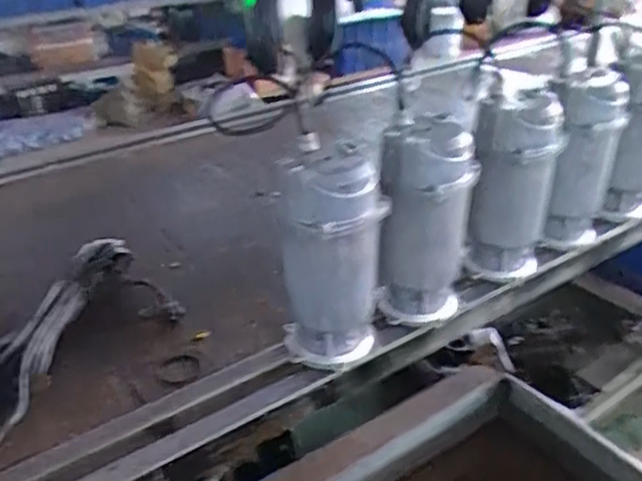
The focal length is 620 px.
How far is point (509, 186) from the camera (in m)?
0.909
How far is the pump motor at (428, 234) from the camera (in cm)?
88.2
